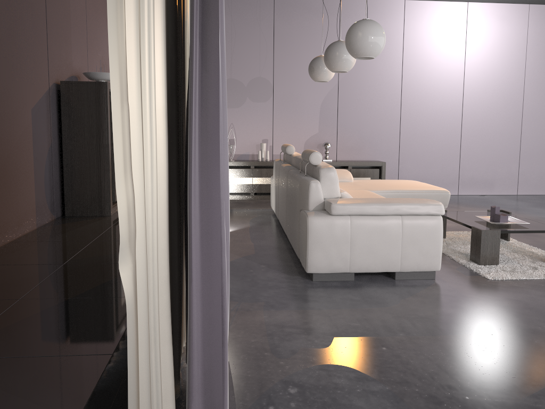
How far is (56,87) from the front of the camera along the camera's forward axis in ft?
12.2

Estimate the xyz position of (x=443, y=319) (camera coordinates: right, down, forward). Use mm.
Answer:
(920, 745, 2534)

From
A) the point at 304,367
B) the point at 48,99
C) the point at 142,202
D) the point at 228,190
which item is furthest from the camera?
the point at 48,99

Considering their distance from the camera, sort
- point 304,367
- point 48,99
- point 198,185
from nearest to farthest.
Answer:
point 198,185 → point 304,367 → point 48,99

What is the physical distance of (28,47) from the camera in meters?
3.20

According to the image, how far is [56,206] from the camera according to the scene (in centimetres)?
371

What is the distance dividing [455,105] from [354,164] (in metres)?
1.98

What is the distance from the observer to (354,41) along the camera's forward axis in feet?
11.5

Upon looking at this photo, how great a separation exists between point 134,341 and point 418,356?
59.0 inches

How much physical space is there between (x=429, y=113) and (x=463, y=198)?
4.68 feet

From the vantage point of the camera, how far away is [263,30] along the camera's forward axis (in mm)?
7044

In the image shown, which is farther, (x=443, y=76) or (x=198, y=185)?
(x=443, y=76)

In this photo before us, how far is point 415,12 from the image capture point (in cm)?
721

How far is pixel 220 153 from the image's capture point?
5.17ft

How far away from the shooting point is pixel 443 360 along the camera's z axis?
208 cm

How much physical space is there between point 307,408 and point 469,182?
664cm

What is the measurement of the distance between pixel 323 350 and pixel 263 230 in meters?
2.62

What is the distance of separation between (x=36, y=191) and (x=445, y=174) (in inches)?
241

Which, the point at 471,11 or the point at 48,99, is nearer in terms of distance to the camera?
the point at 48,99

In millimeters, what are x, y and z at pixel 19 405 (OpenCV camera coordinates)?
(-644, 571, 1200)

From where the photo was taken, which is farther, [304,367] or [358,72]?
[358,72]

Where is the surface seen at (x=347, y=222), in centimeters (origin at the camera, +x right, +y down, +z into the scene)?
(49, 27, 311)

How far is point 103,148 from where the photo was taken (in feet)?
12.4
